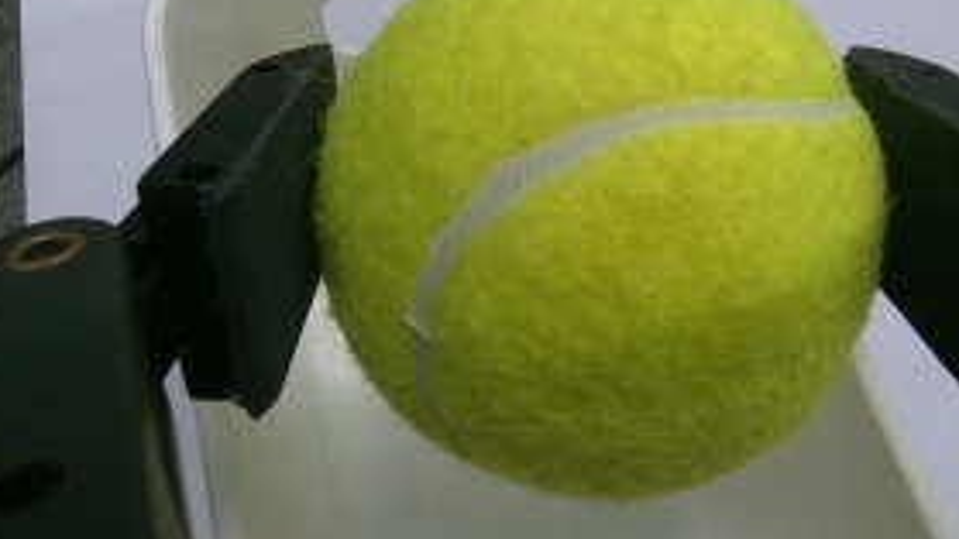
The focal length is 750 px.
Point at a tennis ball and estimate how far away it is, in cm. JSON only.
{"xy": [603, 169], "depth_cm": 7.4}
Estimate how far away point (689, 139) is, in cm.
7.5
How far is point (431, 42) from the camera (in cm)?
8.5
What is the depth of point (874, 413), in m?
0.114
